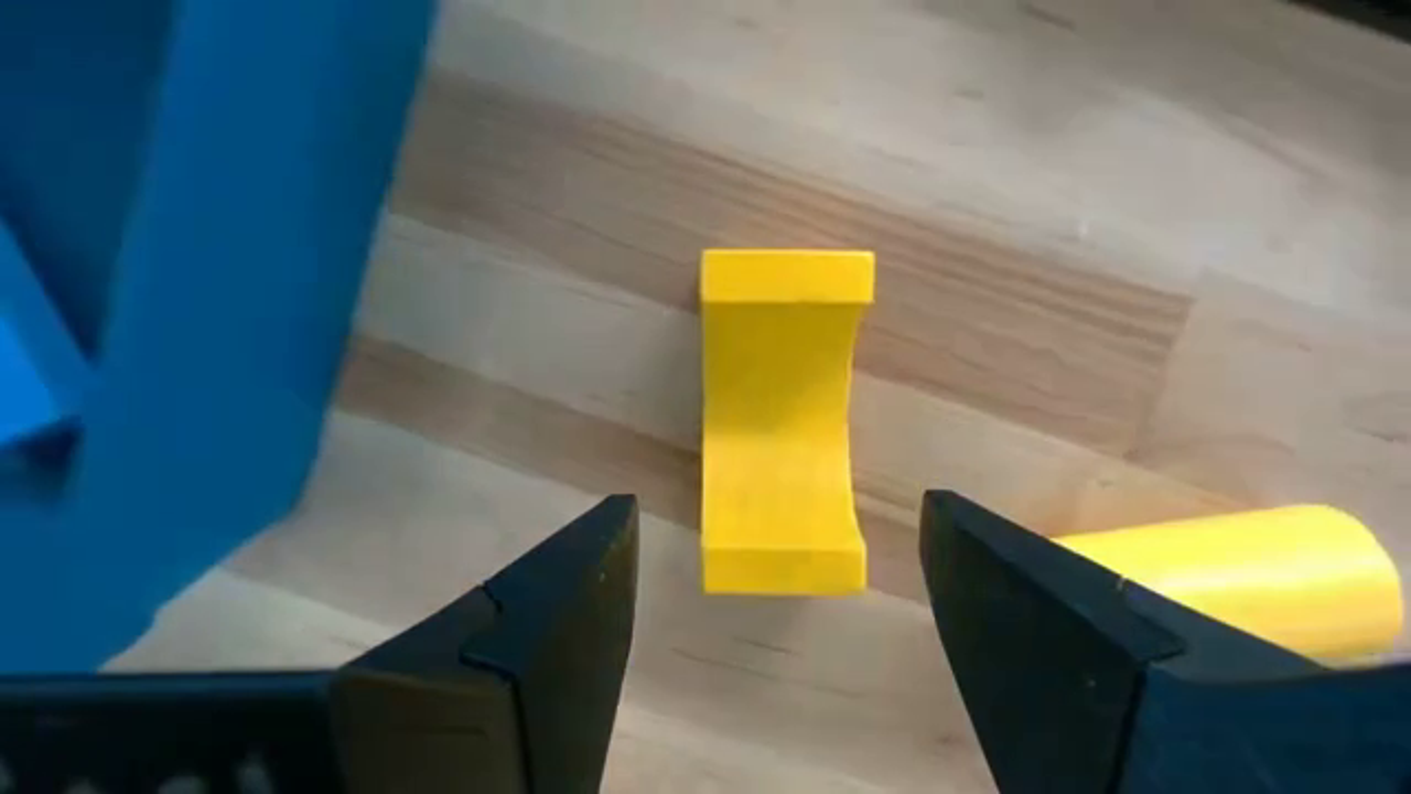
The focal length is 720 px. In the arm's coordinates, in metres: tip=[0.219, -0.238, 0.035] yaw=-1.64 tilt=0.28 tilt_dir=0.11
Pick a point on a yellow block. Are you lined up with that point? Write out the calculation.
Yellow block: at (781, 420)
Where the gripper would land: (778, 482)
Gap right in the image ~ 0.000 m
Gap up in the image ~ 0.012 m
Image right, in the arm's axes = (cos(yaw), sin(yaw)) = (cos(-1.64), sin(-1.64)) = (-0.069, -0.998)
Image up, in the arm's axes = (-sin(yaw), cos(yaw)) = (0.998, -0.069)
Move = gap right * image right + gap up * image up = 0.000 * (-0.069, -0.998) + 0.012 * (0.998, -0.069) = (0.012, -0.001) m
Target = tip + move = (0.219, -0.238) + (0.012, -0.001) = (0.231, -0.239) m
Length of the move = sqrt(0.012**2 + (-0.001)**2) = 0.012 m
Lined up (within 0.02 m)? 0.012 < 0.02, so yes
